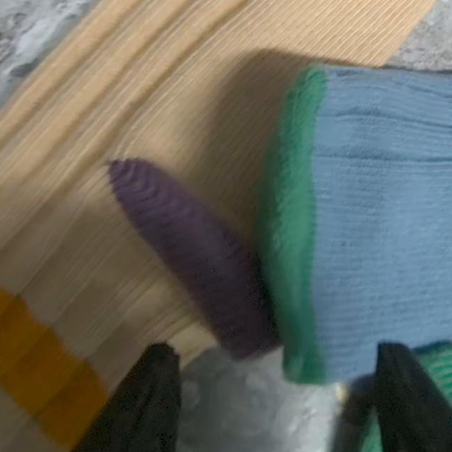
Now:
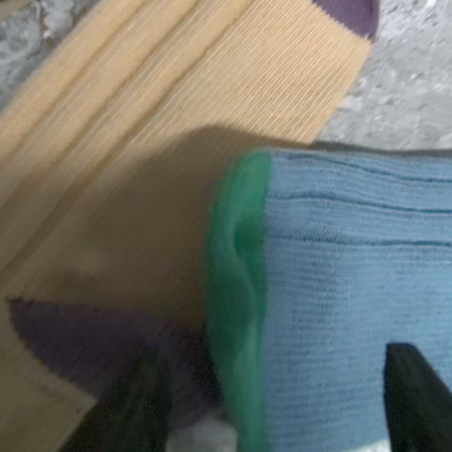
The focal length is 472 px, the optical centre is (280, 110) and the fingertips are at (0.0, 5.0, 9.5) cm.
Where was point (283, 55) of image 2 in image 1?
out of view
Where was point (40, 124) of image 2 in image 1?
[137, 7]
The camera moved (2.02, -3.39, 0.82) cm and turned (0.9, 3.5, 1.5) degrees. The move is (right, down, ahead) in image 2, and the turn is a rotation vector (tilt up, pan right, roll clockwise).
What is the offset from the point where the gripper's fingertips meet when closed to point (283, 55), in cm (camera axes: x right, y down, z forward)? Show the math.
Match in image 1: out of view, so can't triangulate
Estimated depth: about 15.3 cm
Right of the camera: about 0.1 cm
Down from the camera: about -1.6 cm
From the fingertips = (right, down, depth) - fingertips = (0.1, -1.6, 15.3) - (0.0, 5.0, 9.5) = (0.1, -6.6, 5.8) cm
Between the fingers? no
